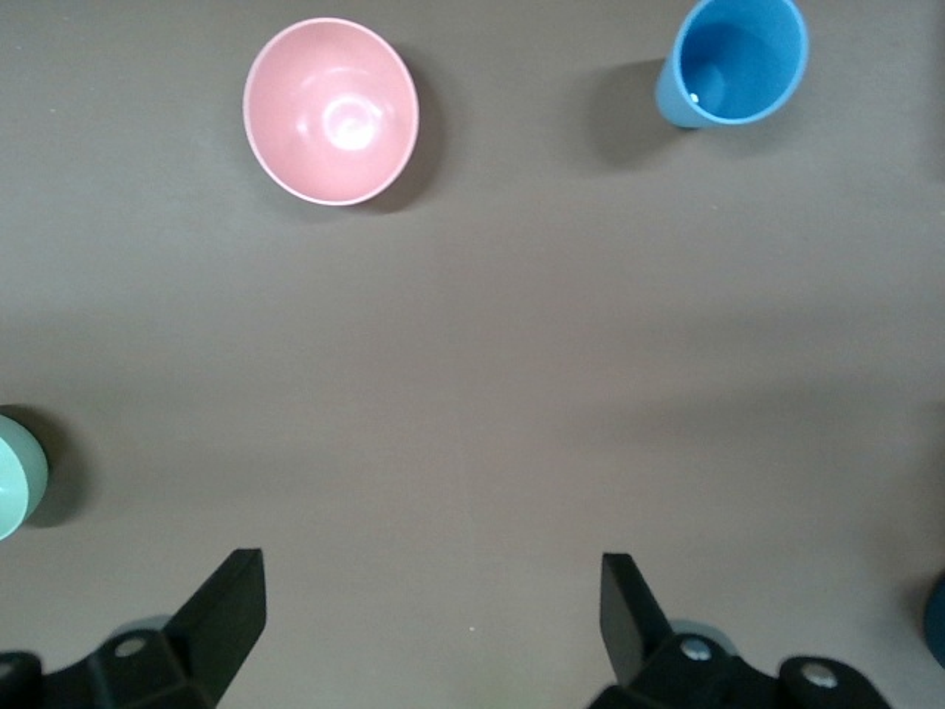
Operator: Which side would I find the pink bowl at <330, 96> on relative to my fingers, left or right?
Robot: Left
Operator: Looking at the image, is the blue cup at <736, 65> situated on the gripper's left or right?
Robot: Right
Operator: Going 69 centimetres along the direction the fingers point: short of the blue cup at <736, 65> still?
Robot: No
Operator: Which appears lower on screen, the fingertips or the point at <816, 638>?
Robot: The point at <816, 638>
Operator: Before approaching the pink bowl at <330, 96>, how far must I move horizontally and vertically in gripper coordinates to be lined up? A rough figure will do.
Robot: Left: 11 centimetres, up: 24 centimetres
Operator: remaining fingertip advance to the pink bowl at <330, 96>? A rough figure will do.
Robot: 34 centimetres
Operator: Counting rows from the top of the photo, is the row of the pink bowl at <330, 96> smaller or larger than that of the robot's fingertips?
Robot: Smaller
